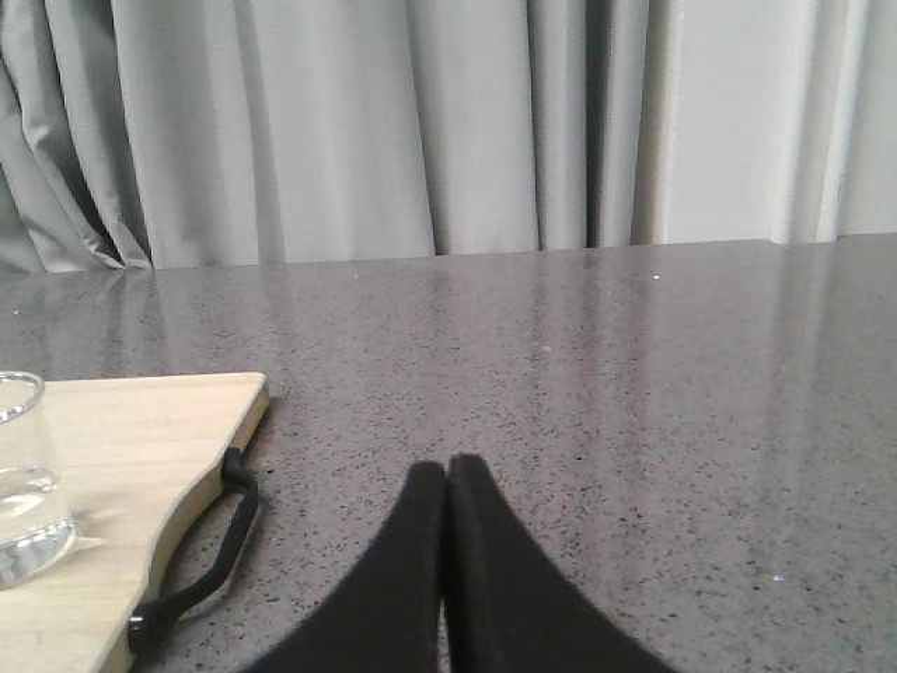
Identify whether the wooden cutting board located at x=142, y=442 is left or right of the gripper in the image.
Left
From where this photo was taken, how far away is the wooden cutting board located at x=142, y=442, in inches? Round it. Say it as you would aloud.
Thirteen inches
